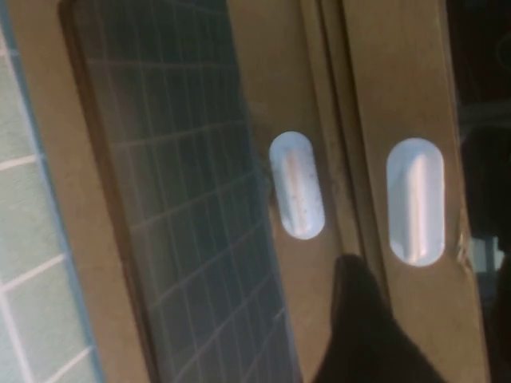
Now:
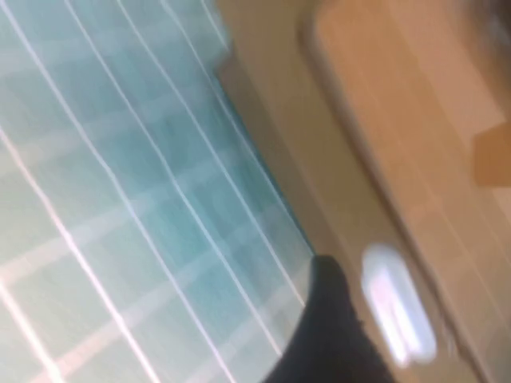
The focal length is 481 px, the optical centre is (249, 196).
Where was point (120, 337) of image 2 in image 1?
out of view
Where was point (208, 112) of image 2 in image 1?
out of view
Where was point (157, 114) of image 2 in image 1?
out of view
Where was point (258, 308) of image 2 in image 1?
out of view
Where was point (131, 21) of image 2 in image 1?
out of view
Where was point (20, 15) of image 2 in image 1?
out of view
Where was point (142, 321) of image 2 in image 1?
out of view
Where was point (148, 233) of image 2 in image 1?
out of view
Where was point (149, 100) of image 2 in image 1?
out of view
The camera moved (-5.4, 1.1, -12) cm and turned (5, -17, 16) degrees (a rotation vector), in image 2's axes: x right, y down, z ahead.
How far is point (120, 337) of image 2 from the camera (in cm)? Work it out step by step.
In image 1: out of view, so can't triangulate
Depth by eye ~ 25.5 cm
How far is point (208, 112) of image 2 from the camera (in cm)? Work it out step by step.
In image 1: out of view, so can't triangulate
Depth by eye ~ 36.0 cm
